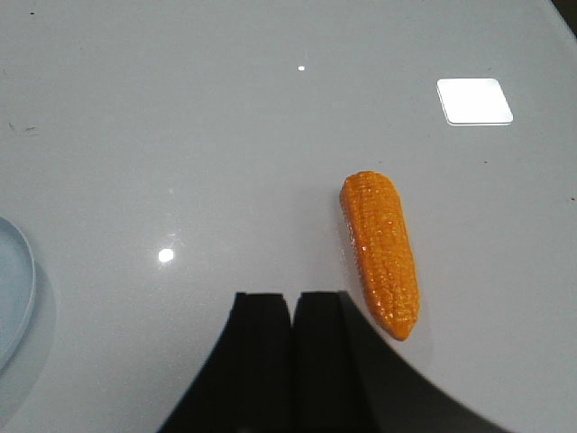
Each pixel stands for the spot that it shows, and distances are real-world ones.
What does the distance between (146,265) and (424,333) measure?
0.727 feet

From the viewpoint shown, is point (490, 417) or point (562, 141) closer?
point (490, 417)

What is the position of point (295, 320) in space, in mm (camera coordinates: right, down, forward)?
(2, 27, 106)

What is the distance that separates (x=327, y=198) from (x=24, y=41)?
42.4 centimetres

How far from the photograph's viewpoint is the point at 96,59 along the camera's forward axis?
518 millimetres

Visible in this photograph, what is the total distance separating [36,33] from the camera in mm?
549

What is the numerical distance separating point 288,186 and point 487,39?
13.04 inches

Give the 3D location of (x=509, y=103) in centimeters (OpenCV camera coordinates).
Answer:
(23.7, -10.9, 47.4)

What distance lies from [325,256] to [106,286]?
175 millimetres

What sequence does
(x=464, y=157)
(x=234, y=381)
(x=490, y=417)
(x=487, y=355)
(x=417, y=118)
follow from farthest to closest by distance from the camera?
(x=417, y=118) > (x=464, y=157) > (x=487, y=355) > (x=490, y=417) > (x=234, y=381)

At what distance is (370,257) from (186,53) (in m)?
0.348

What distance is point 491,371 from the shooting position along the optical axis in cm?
31.2

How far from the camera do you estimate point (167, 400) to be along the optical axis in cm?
30.1

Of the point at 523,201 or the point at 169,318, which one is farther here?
the point at 523,201

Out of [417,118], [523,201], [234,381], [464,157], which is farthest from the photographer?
[417,118]

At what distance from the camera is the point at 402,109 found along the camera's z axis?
1.539 ft

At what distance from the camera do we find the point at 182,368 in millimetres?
313

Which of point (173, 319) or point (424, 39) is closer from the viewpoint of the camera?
point (173, 319)

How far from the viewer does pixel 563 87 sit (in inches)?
19.29

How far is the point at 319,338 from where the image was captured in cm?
9.7

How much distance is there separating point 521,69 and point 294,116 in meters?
0.269

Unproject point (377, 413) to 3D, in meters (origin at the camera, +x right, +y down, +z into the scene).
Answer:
(0.014, 0.032, 0.070)

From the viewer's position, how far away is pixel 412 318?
302 mm
